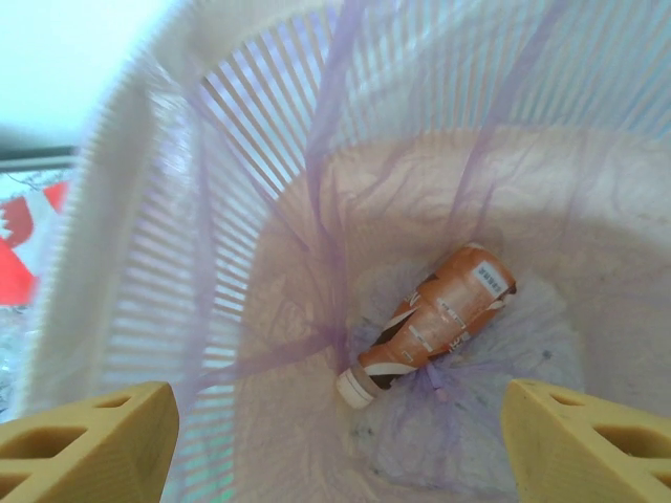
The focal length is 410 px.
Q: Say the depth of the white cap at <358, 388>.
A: ~33.8 cm
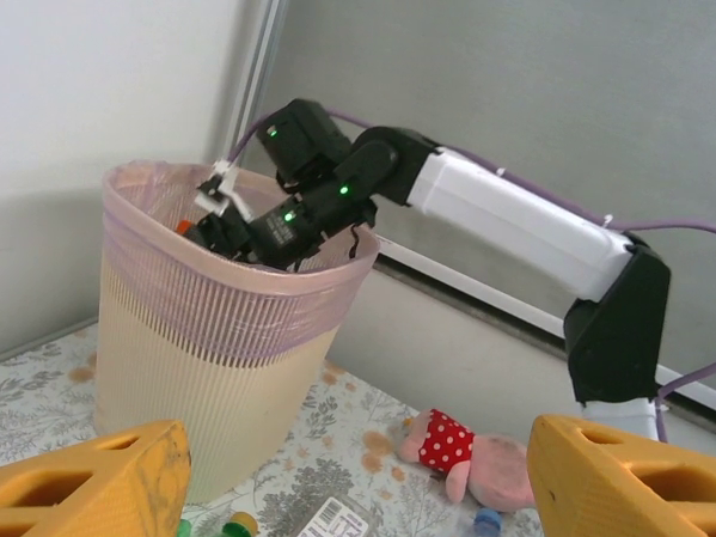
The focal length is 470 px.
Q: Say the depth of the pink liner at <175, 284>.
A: ~38.6 cm
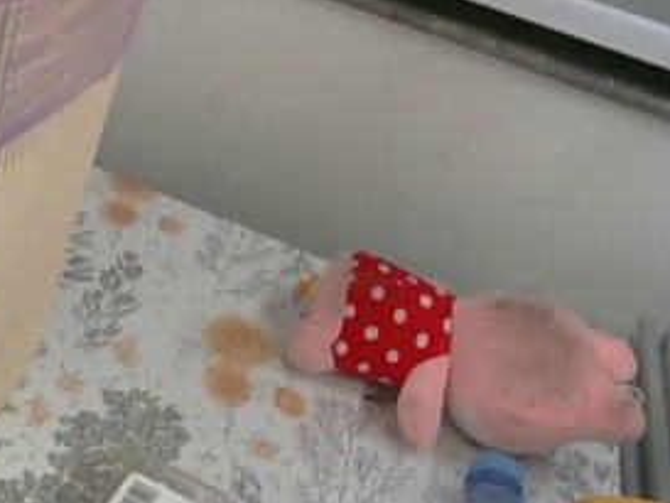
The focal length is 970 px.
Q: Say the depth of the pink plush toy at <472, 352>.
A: ~59.8 cm
